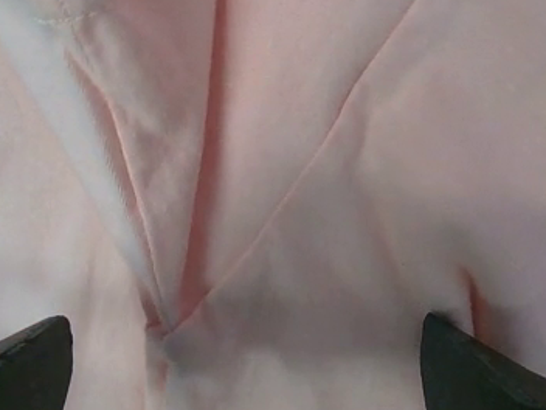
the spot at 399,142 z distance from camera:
13 cm.
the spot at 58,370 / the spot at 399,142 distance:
9 cm.
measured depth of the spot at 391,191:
14 cm.
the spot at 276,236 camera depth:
15 cm.
